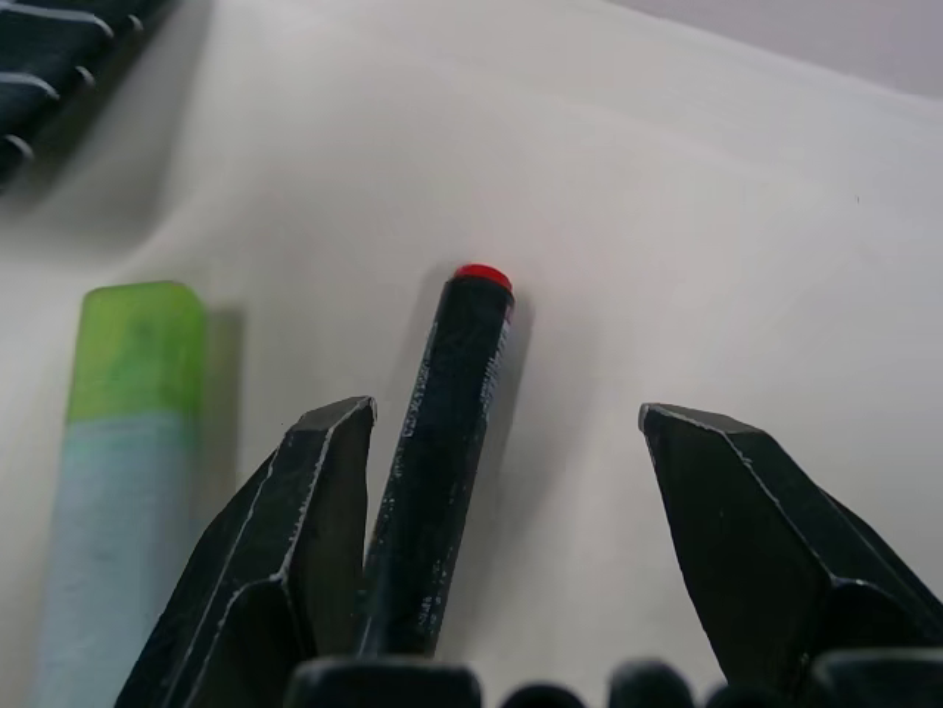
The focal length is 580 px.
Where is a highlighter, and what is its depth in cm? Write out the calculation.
Pixel: (125, 441)
Endpoints: (57, 490), (193, 504)
Span in the image = sqrt((193 - 57)**2 + (504 - 490)**2) = 137 px
Physical span ~ 2.8 cm
Depth = focal length * physical span / span in the image = 580 * 2.8 / 137 = 11.9 cm
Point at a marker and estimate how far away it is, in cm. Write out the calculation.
Pixel: (444, 441)
Endpoints: (395, 452), (476, 471)
Span in the image = sqrt((476 - 395)**2 + (471 - 452)**2) = 83 px
Physical span ~ 1.9 cm
Depth = focal length * physical span / span in the image = 580 * 1.9 / 83 = 13.3 cm
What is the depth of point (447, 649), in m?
0.129
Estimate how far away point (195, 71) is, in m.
0.205
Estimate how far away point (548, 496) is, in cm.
14.3
